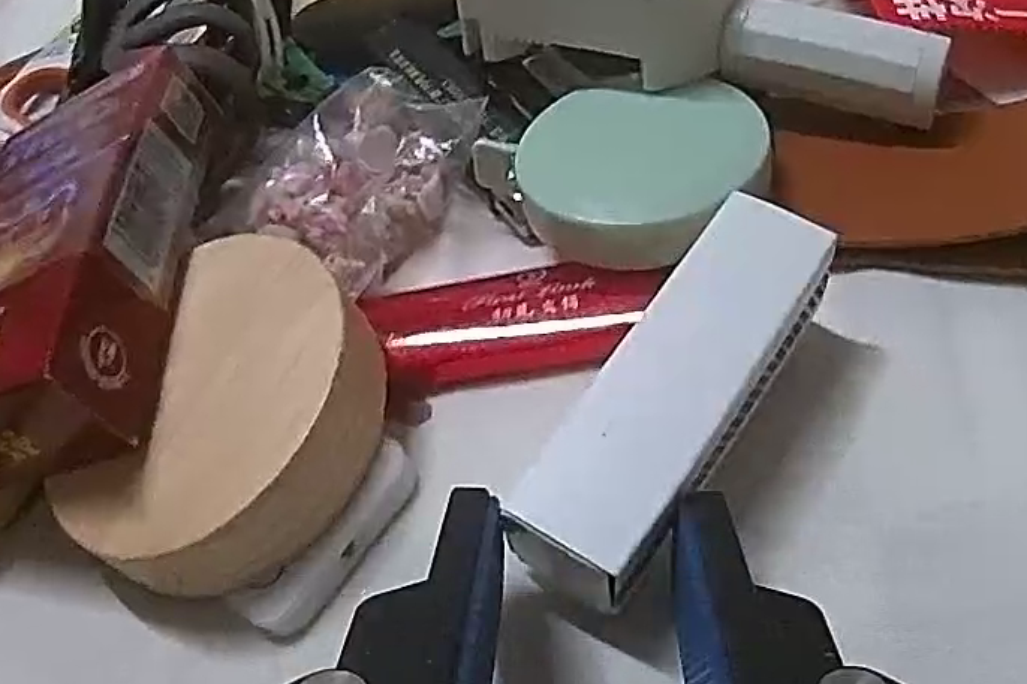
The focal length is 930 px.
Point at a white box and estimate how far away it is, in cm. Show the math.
Position in the image: (674, 389)
Opposite edges: (611, 354), (735, 440)
Size in the image = √((735 − 611)² + (440 − 354)²) = 151 px
True size ≈ 2.2 cm
Distance = focal length × true size / size in the image = 930 × 2.2 / 151 = 13.5 cm
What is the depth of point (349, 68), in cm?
23.8
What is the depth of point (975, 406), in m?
0.14
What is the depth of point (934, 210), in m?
0.16
